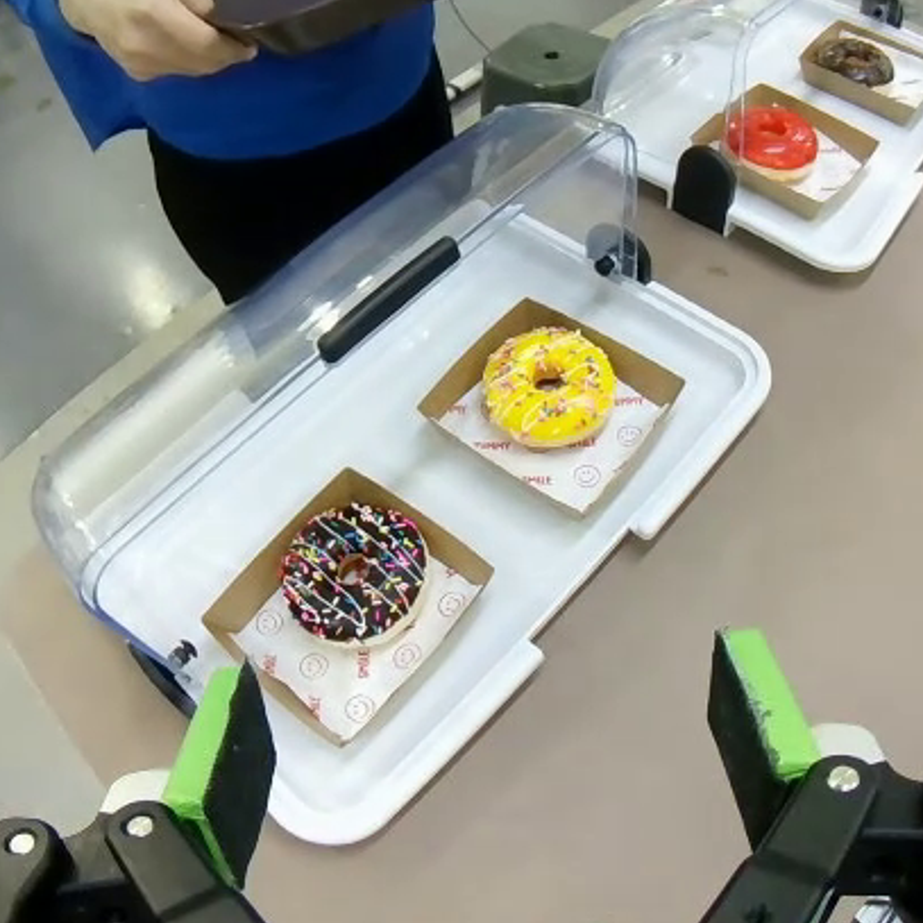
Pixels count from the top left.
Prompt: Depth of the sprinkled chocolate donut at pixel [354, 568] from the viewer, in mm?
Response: Maybe 497 mm.

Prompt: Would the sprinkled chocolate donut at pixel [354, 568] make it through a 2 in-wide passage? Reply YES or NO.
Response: NO.

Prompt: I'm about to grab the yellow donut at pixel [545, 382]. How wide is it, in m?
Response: About 0.093 m across.

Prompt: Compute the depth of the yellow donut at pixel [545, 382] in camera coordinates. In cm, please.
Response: 57.9 cm, roughly.

